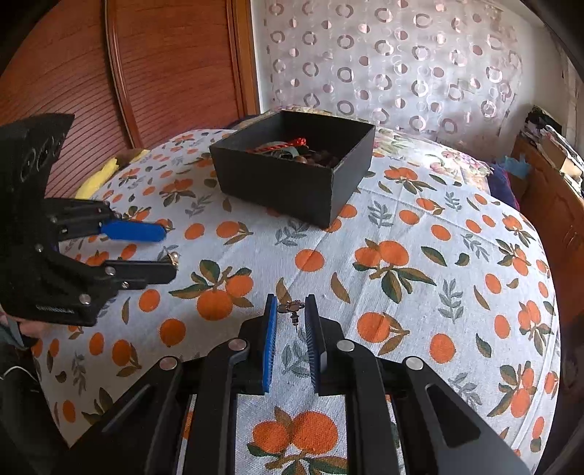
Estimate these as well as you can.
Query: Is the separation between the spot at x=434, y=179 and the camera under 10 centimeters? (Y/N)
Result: N
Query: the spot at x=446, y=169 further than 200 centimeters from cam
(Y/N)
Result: N
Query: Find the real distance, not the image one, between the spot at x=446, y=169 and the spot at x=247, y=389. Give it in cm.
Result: about 107.8 centimeters
